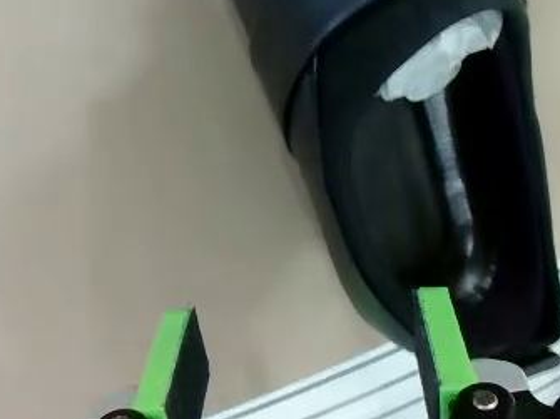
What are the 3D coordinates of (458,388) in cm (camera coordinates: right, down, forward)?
(3.3, 3.3, 10.6)

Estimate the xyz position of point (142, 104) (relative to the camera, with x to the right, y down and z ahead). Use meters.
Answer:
(-0.050, -0.037, 0.214)

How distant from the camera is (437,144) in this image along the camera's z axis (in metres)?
0.20

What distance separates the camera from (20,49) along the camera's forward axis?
0.645 feet

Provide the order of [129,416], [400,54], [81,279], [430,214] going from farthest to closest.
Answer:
[81,279] → [430,214] → [400,54] → [129,416]

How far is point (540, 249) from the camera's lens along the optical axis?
177mm

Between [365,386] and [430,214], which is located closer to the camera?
[430,214]

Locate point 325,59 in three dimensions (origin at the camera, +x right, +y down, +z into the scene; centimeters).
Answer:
(1.0, -3.4, 13.6)

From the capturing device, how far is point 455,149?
19.4 cm

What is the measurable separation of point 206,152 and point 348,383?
0.29 m

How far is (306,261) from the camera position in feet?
0.82

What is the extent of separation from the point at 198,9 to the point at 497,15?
0.11m

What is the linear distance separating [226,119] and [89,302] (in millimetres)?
94

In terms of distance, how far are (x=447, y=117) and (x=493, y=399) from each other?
4.45 inches

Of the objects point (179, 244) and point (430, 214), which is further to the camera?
point (179, 244)

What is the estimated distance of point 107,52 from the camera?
0.669ft

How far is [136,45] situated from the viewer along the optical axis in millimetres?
206

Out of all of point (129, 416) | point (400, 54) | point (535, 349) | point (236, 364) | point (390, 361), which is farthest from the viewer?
point (390, 361)

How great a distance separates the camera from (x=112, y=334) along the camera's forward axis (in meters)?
0.25

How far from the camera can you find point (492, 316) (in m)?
0.19

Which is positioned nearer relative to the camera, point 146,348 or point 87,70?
point 87,70

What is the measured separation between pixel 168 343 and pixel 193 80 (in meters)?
0.11

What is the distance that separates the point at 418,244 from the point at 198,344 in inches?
3.70
